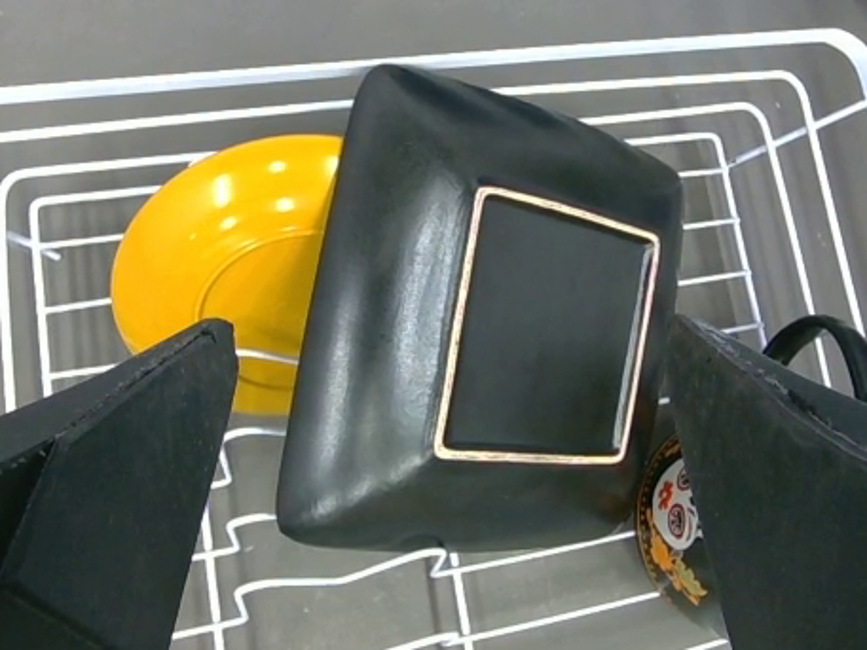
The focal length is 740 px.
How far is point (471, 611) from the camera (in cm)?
36.8
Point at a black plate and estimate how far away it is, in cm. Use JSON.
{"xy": [471, 313], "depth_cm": 27.8}
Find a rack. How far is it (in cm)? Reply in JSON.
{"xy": [693, 46], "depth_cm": 32.2}
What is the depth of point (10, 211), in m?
0.36
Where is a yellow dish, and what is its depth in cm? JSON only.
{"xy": [236, 258], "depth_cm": 28.1}
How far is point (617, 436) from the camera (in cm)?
32.2
